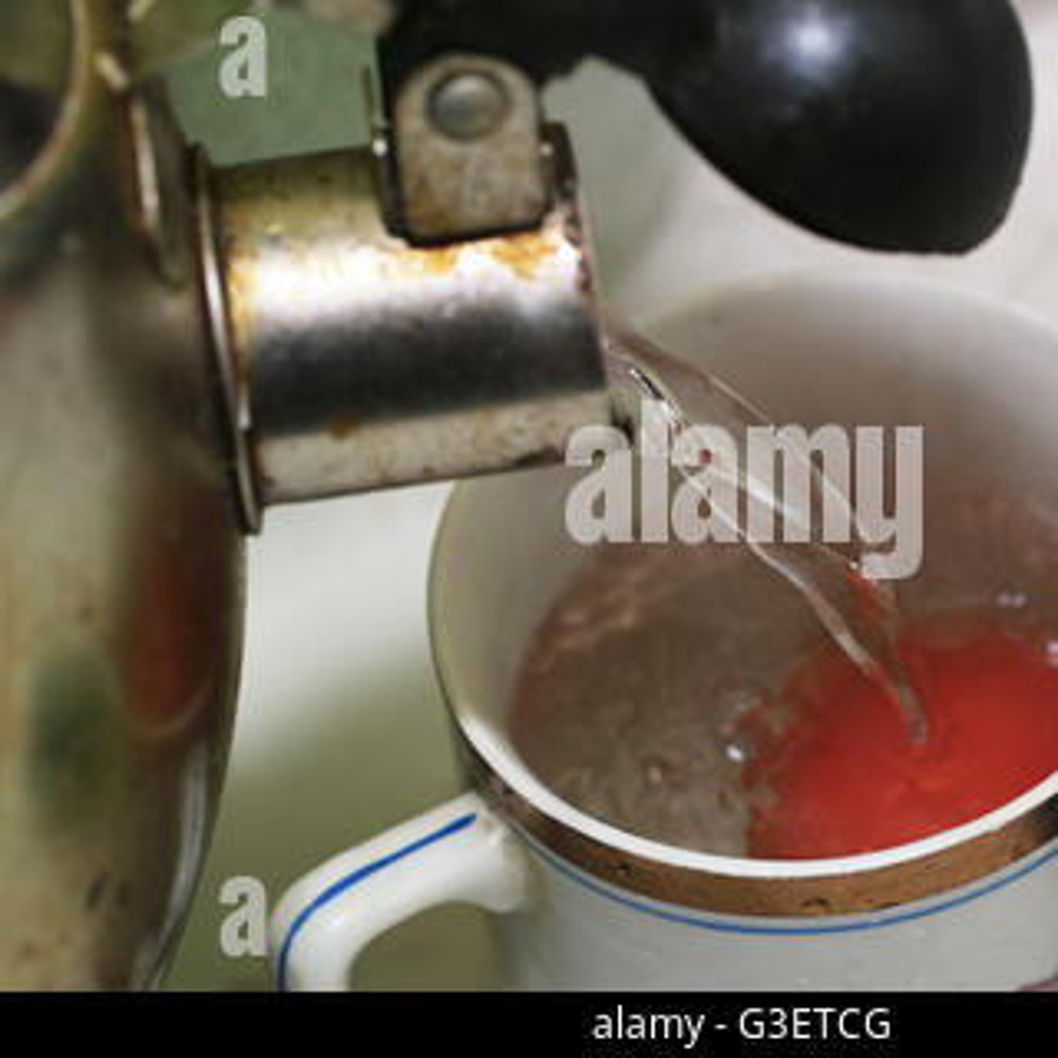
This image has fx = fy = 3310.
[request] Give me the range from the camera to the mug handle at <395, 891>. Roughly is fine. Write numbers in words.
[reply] thirty-five centimetres
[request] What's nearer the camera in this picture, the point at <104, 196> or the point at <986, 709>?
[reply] the point at <104, 196>
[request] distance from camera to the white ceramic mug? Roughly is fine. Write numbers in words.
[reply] thirty-four centimetres
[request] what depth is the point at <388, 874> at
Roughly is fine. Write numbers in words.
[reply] thirty-five centimetres
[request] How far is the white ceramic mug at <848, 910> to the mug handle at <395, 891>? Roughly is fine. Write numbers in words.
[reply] five centimetres
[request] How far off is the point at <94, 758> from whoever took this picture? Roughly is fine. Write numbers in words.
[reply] twenty-nine centimetres
